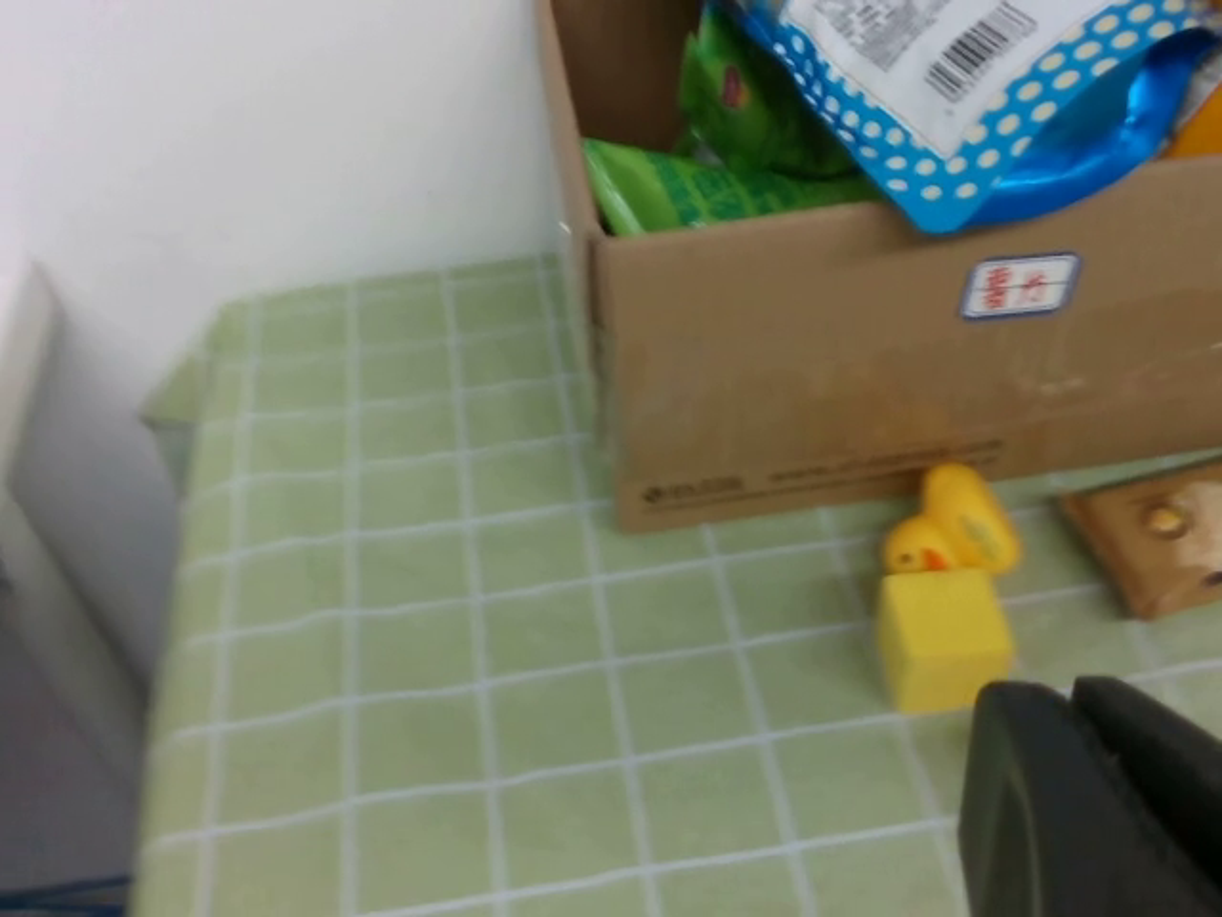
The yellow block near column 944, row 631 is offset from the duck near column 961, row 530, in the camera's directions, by 2 centimetres left, 3 centimetres down and 3 centimetres back.
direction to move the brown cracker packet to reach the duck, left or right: left
